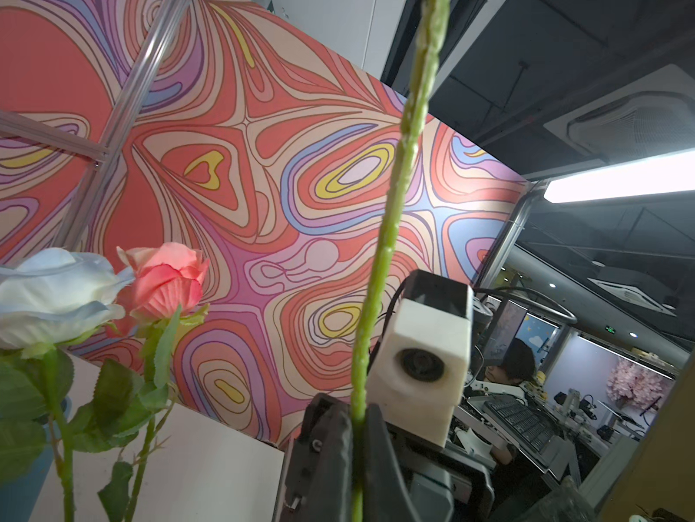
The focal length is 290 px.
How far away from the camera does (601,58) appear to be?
213.6cm

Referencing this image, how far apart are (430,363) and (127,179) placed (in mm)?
884

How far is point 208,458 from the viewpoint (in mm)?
655

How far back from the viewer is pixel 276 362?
81.4cm

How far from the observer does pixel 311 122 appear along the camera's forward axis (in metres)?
0.751

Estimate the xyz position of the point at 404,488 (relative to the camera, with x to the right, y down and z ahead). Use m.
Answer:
(0.012, 0.045, 0.062)

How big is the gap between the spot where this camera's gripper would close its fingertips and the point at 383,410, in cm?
7.8

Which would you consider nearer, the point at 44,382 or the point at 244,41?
the point at 44,382

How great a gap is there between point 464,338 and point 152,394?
0.211 m

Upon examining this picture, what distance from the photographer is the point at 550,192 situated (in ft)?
2.342

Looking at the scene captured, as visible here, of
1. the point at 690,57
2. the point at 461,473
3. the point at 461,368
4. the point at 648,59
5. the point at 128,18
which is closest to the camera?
the point at 461,368

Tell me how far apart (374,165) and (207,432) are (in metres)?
0.752

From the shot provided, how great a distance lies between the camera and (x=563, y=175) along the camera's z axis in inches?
27.04

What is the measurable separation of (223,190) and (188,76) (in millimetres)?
273

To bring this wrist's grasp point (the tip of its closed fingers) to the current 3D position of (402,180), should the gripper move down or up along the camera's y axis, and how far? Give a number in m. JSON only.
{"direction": "up", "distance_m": 0.070}

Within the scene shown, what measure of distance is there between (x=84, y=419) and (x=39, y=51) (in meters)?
0.662

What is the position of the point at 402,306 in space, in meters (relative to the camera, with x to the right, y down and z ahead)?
(0.027, 0.020, 0.142)

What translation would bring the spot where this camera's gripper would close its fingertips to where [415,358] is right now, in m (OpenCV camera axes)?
(0.032, -0.004, 0.049)

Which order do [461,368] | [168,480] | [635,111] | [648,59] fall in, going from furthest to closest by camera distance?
[635,111]
[648,59]
[168,480]
[461,368]

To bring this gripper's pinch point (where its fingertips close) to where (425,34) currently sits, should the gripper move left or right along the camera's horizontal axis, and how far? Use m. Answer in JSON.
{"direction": "right", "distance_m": 0.018}

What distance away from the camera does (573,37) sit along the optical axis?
2.204m

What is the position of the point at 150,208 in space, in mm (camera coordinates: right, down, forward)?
(-505, -127, 755)

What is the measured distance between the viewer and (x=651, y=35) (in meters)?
1.789

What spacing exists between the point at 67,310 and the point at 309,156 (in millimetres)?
665

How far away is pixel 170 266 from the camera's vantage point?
0.730 ft

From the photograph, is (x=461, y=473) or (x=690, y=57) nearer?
(x=461, y=473)

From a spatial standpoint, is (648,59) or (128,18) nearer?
(128,18)
